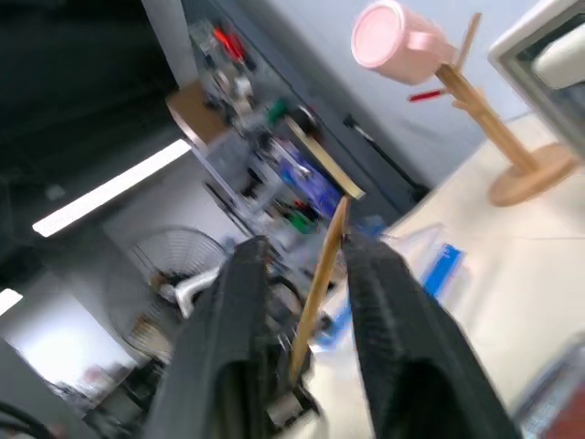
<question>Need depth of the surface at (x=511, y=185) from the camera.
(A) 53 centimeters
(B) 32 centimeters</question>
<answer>A</answer>
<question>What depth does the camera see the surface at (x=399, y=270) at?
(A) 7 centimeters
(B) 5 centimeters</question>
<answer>A</answer>
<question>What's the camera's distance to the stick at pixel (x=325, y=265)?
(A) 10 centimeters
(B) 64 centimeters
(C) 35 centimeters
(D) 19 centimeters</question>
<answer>A</answer>
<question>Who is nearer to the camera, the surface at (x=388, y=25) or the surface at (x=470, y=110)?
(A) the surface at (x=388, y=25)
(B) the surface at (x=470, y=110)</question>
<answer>A</answer>
